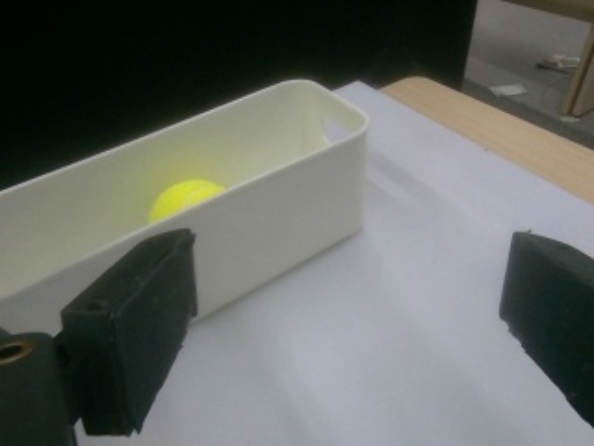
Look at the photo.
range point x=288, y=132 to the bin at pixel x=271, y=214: 11.0 centimetres.
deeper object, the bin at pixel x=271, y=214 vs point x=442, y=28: Point x=442, y=28.
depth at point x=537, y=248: 8.3 centimetres.
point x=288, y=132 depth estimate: 33.6 centimetres.
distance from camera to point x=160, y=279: 7.9 centimetres.
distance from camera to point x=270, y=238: 26.4 centimetres.
